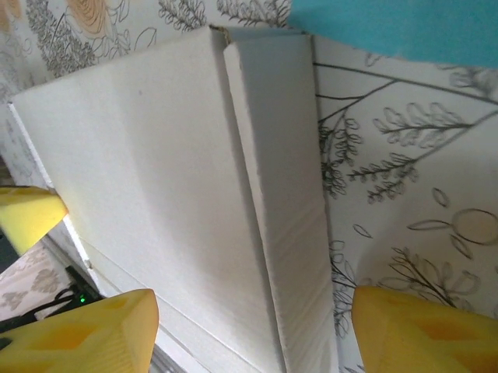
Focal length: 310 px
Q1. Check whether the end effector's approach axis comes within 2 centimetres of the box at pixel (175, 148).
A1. Nope.

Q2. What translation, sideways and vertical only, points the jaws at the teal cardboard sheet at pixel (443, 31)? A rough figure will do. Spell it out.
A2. Three centimetres right, seven centimetres up.

